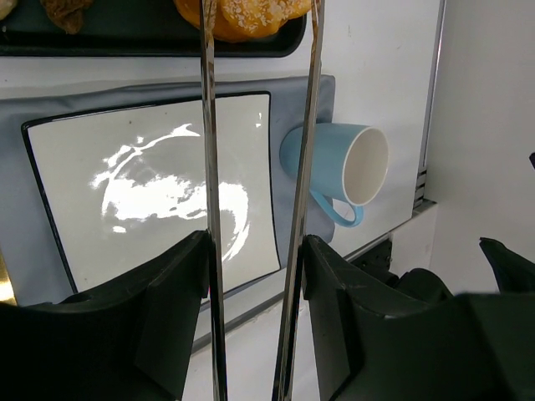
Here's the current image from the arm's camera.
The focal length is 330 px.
**If one arm comes in from the left edge of the photo and another from the right, which arm is nearer to the white plate at (121, 173), left or right?
a. right
b. left**
b

**Gripper's trailing side when heading for the blue cup, camera view: left or right?
a. left
b. right**
a

**If an object at the centre and the blue cup were listed from left to right, would the blue cup be listed before or after the centre object?
a. after
b. before**
a

